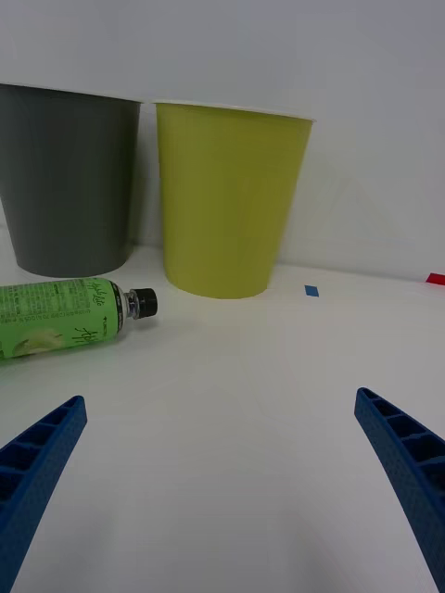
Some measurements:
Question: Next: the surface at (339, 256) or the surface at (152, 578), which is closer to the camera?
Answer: The surface at (339, 256) and the surface at (152, 578) differ in depth, and the closer of them is the surface at (152, 578).

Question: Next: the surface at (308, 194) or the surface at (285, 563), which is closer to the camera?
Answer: The surface at (308, 194) and the surface at (285, 563) differ in depth, and the closer of them is the surface at (285, 563).

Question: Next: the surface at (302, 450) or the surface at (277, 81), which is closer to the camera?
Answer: The surface at (302, 450) and the surface at (277, 81) differ in depth, and the closer of them is the surface at (302, 450).

